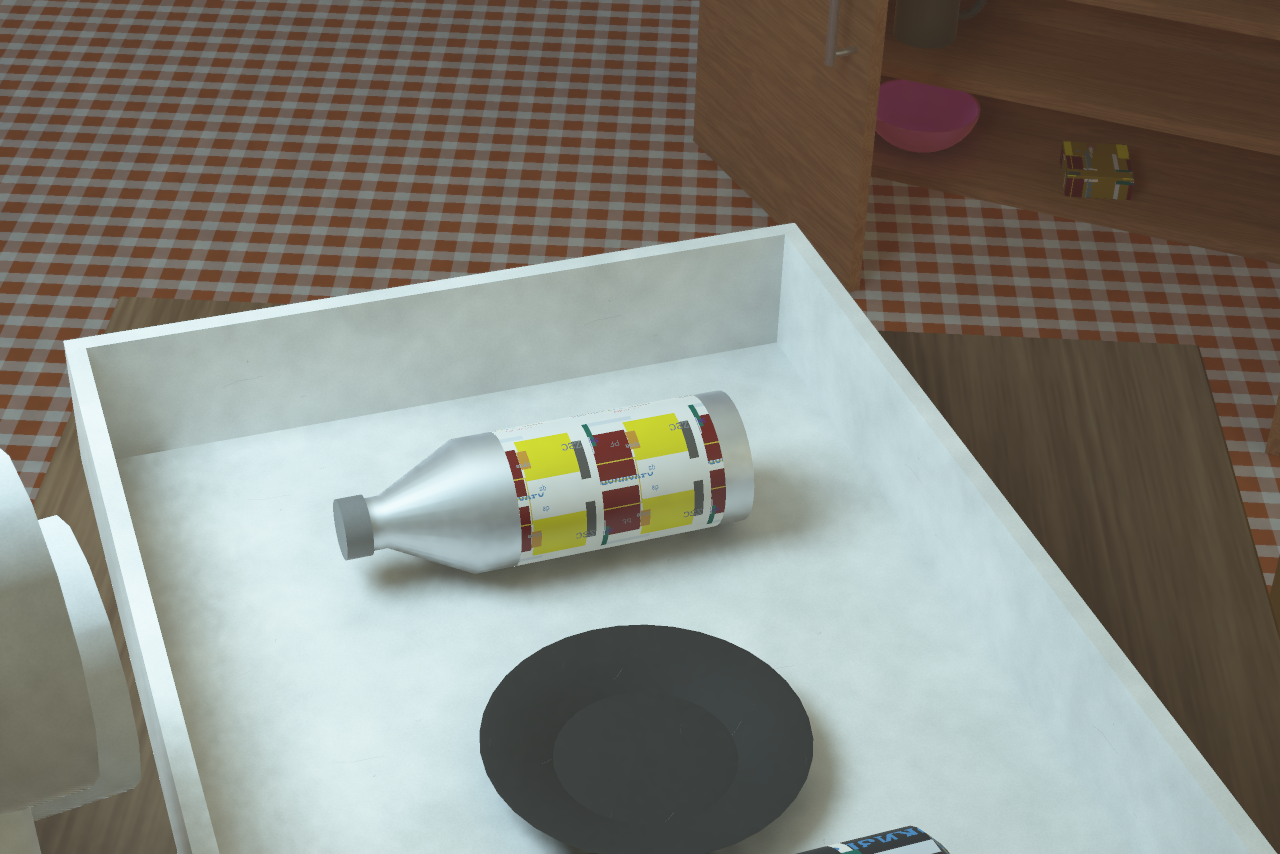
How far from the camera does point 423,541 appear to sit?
42.43 inches

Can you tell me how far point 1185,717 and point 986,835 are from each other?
5.13 inches

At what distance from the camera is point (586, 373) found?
1.25 m

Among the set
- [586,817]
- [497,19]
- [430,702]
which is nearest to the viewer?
[586,817]

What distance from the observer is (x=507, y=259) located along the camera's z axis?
2.49m

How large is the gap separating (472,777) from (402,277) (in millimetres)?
1502

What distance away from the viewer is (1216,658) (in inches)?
42.53

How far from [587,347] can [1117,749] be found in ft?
1.32

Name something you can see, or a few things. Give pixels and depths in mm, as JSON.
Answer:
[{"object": "bottle", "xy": [562, 487], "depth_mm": 1080}]

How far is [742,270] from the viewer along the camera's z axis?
4.085 feet

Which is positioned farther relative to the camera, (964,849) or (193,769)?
(964,849)

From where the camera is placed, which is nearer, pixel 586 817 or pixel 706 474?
pixel 586 817

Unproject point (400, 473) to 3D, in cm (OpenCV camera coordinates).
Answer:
(-12.5, 2.4, 117.5)

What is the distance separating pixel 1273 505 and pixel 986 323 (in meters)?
0.39

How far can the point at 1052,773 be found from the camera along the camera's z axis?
1.01 m

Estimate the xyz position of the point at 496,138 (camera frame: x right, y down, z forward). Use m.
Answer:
(-0.173, -0.347, 2.710)

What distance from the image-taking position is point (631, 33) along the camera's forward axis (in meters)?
2.94

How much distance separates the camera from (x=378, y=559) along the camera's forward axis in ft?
3.67
